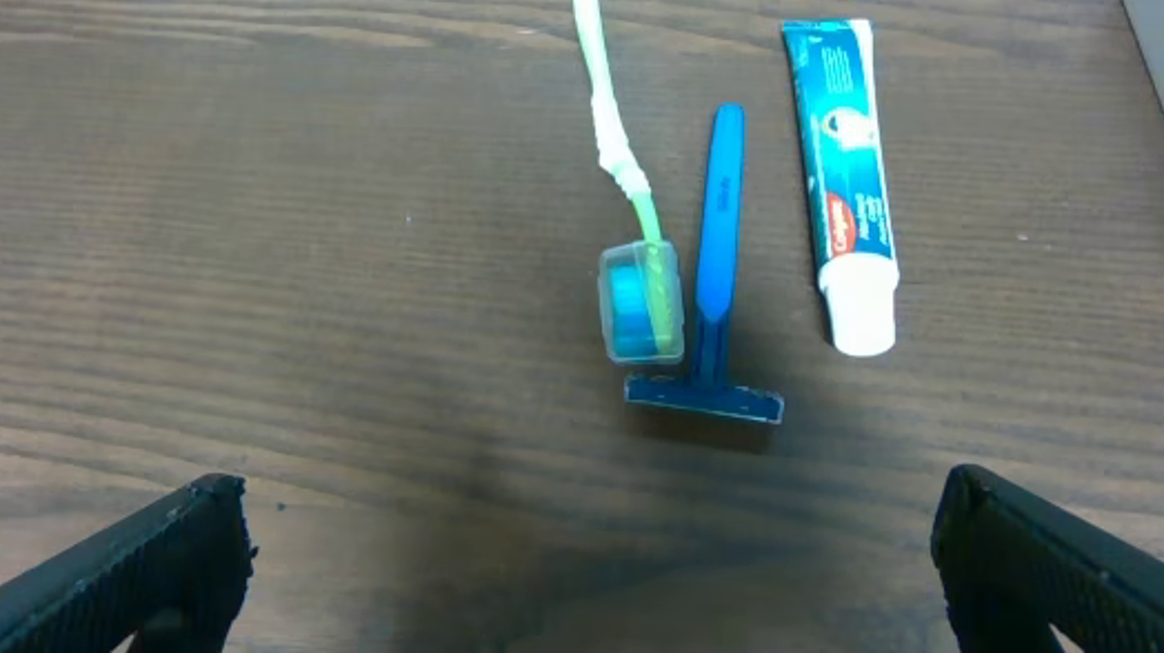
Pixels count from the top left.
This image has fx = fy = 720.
[request] left or right: which way should the toothpaste tube move to be centred horizontally in the shot? Answer in JSON.
[reply] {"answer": "left"}
[request] Looking through the camera, how would the blue razor at x=707, y=396 have to move, left/right, up/down and forward/back, to end up at the toothpaste tube at x=829, y=43? [cm] Count right and up and forward as positive. Answer in JSON.
[reply] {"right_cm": 5, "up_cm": 11, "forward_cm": 6}
[request] Does the toothpaste tube come in narrower than 4.9 centimeters? Answer in JSON.
[reply] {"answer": true}
